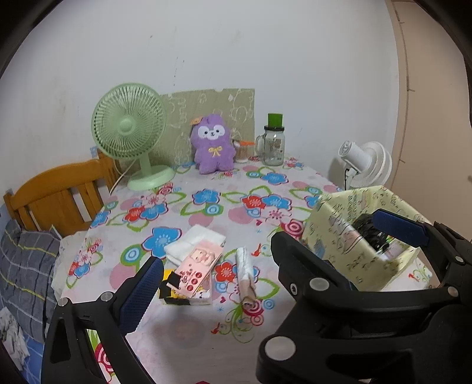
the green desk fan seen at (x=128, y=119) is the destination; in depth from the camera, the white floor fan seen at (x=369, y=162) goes closer
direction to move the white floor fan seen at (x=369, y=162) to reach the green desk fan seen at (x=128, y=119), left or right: left
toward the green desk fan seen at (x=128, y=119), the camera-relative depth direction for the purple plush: closer
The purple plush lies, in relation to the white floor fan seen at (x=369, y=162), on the left side of it in the image.
